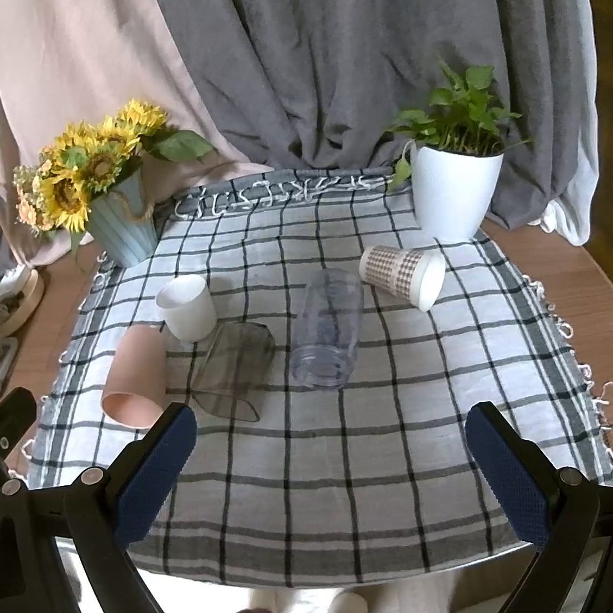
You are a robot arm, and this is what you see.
Question: the patterned paper cup seen at column 413, row 276, width
Roughly is fine.
Answer: Best guess: 6 centimetres.

Question: Need the patterned paper cup seen at column 413, row 276's length. Roughly is fine.
Answer: I make the patterned paper cup seen at column 413, row 276 about 11 centimetres.

